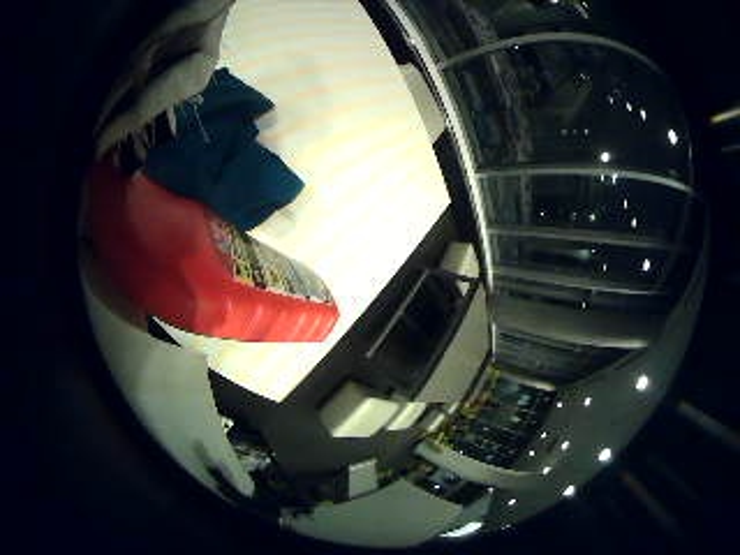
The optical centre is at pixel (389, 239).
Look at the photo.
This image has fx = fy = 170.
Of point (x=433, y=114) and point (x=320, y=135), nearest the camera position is point (x=320, y=135).
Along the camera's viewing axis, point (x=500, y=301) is 268.7 cm out.
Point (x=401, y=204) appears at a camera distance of 55.1 cm.
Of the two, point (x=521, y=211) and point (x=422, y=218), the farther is point (x=521, y=211).
